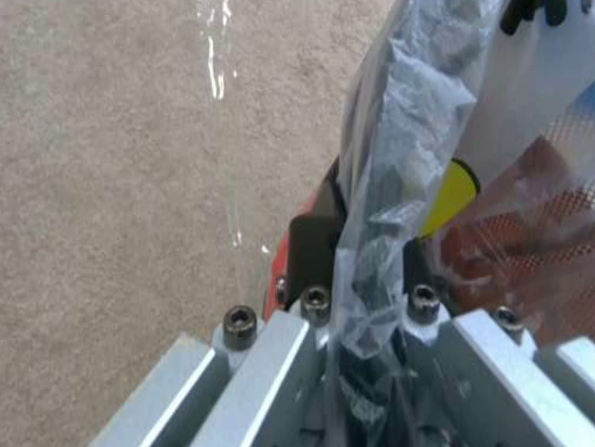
Prompt: Of the two, the point at (421, 55) and the point at (315, 44), which is closest to the camera?
Response: Of the two, the point at (421, 55) and the point at (315, 44), the one nearest the camera is the point at (421, 55).

Prompt: Let me check the distance from the point at (238, 255) to the point at (170, 194).
Response: The 3D distance between the point at (238, 255) and the point at (170, 194) comes to 91 millimeters.

Prompt: How far back from the lens is the point at (147, 171)?
Response: The point at (147, 171) has a depth from the camera of 426 millimeters.

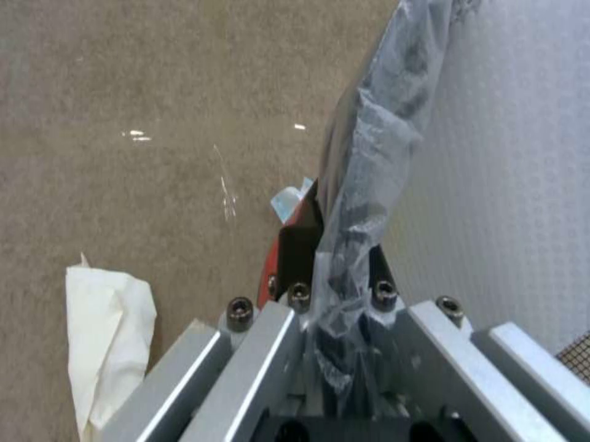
Prompt: Of the two, the point at (106, 224) and the point at (158, 34), which is closest to the camera?
Response: Of the two, the point at (106, 224) and the point at (158, 34), the one nearest the camera is the point at (106, 224).

Prompt: Let me check the distance from the point at (475, 259) to the point at (252, 196).
Response: The 3D distance between the point at (475, 259) and the point at (252, 196) comes to 341 millimeters.

Prompt: How far back from the lens is the point at (119, 217)?
Response: The point at (119, 217) has a depth from the camera of 415 millimeters.

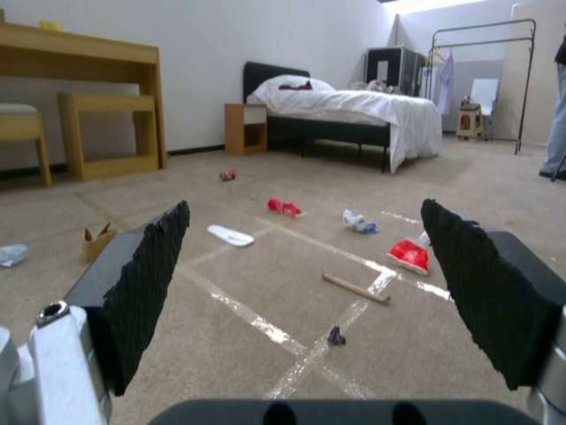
Prompt: Of the two, the point at (58, 163) and the point at (504, 208), which is closest to the camera?
Response: Of the two, the point at (58, 163) and the point at (504, 208), the one nearest the camera is the point at (504, 208).

Prompt: Let me check the distance from the point at (58, 163) to the point at (108, 164).
Response: The 3D distance between the point at (58, 163) and the point at (108, 164) comes to 490 millimeters.

Prompt: How far back from the lens is the point at (351, 198)?
Response: The point at (351, 198) has a depth from the camera of 1977 millimeters.

